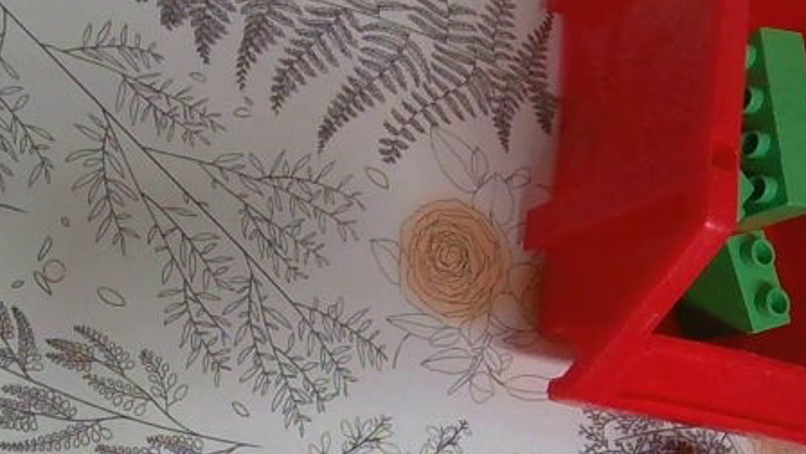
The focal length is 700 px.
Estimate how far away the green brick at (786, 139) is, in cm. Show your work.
True span ≈ 6.6 cm
Endpoints: (785, 219), (789, 32)
Apparent span = √((789 − 785)² + (219 − 32)²) = 187 px
Distance from the camera = focal length × true span ÷ apparent span = 700 × 6.6 ÷ 187 = 24.7 cm
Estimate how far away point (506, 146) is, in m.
0.240
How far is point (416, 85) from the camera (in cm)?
23.3
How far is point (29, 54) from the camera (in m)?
0.198
